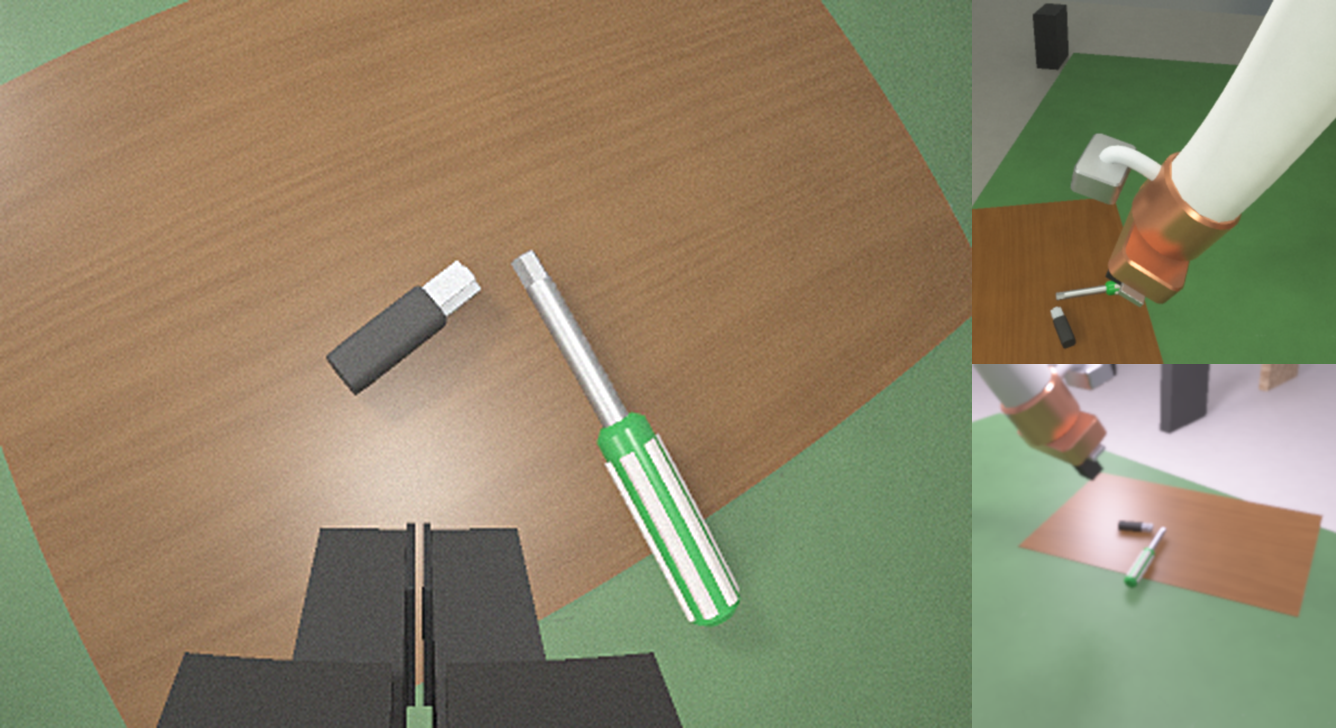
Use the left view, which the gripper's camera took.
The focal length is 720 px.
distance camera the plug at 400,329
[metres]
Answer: approximately 0.214 m
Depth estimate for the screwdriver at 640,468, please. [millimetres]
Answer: approximately 215 mm
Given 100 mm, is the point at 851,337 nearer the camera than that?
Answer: no
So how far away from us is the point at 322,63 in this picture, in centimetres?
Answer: approximately 23.9 cm
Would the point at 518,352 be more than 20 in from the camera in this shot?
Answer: no
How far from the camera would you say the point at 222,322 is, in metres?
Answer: approximately 0.216 m
